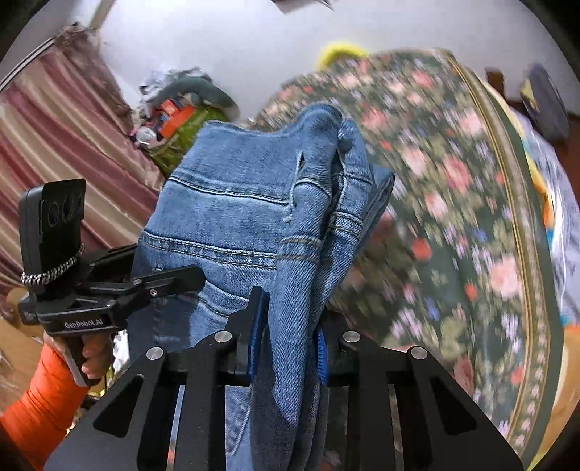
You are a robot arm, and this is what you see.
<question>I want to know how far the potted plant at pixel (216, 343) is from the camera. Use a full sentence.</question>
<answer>I'd need a view that shows the potted plant, and this one doesn't.</answer>
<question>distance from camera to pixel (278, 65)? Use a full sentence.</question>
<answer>Pixel (278, 65) appears at a camera distance of 1113 mm.</answer>
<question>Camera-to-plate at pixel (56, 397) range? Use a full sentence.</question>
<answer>I don't see the plate anywhere in the frame.</answer>
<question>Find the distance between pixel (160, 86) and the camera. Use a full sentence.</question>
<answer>Relative to the camera, pixel (160, 86) sits at a depth of 1186 mm.</answer>
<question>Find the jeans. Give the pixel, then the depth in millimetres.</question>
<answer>(247, 217), 140 mm</answer>
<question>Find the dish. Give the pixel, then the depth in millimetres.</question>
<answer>I don't see any dish in this image.</answer>
